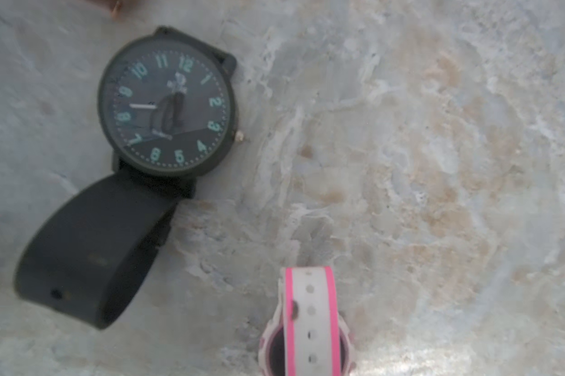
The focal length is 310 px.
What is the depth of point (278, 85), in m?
0.104
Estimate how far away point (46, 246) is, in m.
0.073
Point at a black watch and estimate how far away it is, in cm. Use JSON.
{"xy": [166, 94], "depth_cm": 9.3}
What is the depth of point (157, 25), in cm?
10.0
